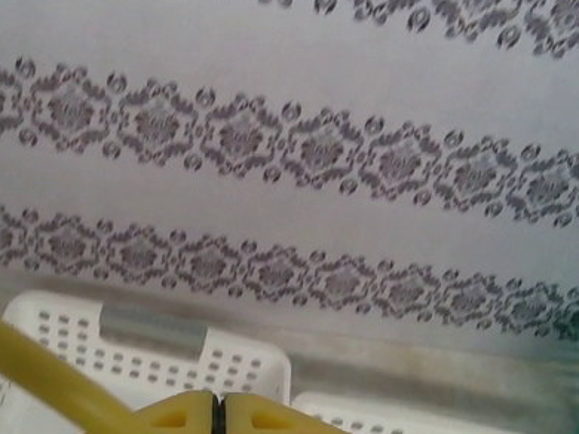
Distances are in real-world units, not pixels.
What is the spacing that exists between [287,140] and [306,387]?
0.229 metres

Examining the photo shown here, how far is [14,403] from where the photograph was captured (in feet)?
1.398

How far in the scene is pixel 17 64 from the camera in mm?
359

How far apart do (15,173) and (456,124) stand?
0.321m

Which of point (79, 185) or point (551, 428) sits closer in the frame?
point (79, 185)

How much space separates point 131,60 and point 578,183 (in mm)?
343

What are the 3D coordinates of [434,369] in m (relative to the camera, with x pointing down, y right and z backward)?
(0.144, 0.135, -0.576)

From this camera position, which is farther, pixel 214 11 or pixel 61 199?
pixel 61 199

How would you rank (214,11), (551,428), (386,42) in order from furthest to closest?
(551,428), (386,42), (214,11)

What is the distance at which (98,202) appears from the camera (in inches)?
17.38

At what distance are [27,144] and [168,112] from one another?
107 millimetres

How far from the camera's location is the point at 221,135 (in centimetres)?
41.1

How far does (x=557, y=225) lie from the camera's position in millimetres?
497

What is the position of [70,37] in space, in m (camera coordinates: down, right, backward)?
(-0.113, -0.138, -0.351)

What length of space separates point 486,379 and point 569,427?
0.079m

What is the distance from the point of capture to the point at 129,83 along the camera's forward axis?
378 mm

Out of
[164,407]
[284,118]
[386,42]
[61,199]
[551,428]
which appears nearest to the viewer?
[164,407]

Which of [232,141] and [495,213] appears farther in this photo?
[495,213]

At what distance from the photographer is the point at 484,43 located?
0.384 metres

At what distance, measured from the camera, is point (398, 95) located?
1.323 ft

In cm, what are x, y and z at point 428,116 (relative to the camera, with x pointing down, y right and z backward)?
(-6.9, 9.4, -41.7)

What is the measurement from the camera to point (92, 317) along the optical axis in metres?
0.416

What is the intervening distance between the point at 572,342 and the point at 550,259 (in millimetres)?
131
